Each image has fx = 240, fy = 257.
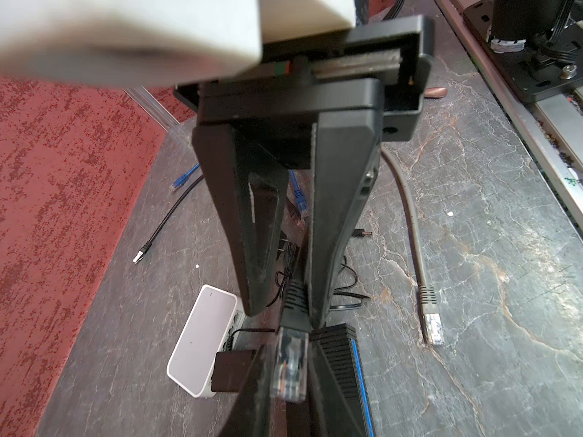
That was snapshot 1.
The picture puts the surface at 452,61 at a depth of 33.6 cm.
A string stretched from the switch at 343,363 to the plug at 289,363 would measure 13.7 cm.
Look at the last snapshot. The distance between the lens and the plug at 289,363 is 8.9 cm.
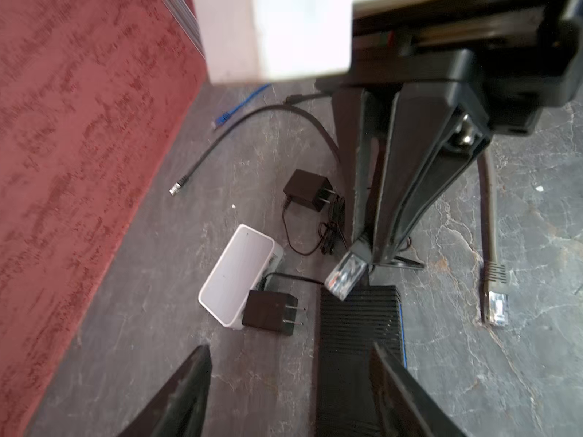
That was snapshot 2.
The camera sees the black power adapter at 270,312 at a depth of 24.5 cm.
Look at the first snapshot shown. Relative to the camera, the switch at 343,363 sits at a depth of 20.3 cm.
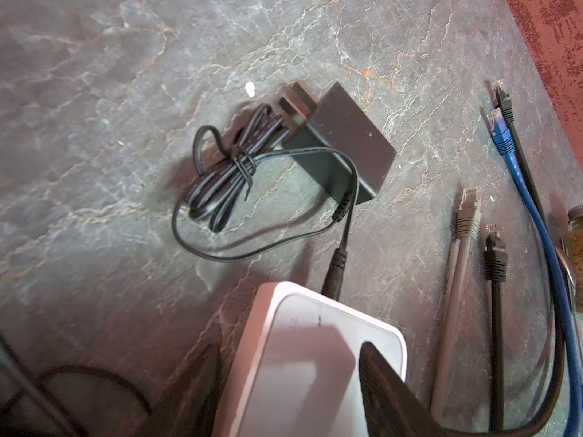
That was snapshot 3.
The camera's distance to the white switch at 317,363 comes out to 9.1 cm.
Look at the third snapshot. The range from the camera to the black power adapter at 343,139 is 11.7 cm.
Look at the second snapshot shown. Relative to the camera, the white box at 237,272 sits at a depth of 29.3 cm.
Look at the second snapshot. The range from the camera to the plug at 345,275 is 12.6 cm.
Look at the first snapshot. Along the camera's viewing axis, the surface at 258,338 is 28.1 cm out.
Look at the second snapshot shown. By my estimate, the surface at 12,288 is 38.7 cm from the camera.
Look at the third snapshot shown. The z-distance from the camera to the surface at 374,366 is 8.0 cm.
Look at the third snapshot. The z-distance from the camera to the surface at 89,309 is 8.4 cm.
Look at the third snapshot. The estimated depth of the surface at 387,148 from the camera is 12.9 cm.
